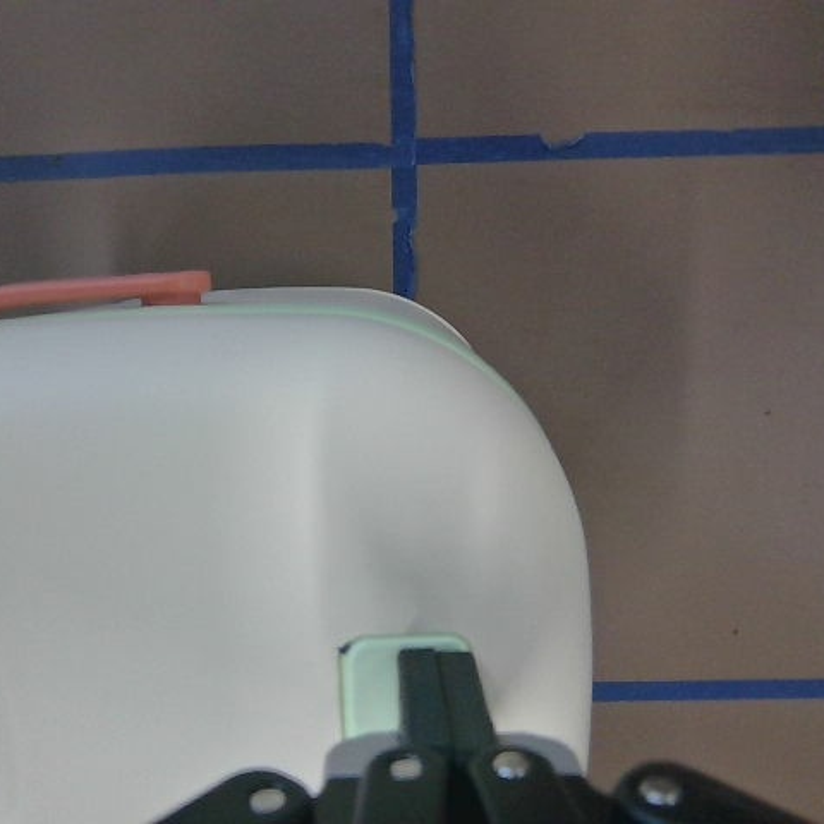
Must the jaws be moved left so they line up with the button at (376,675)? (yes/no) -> Yes
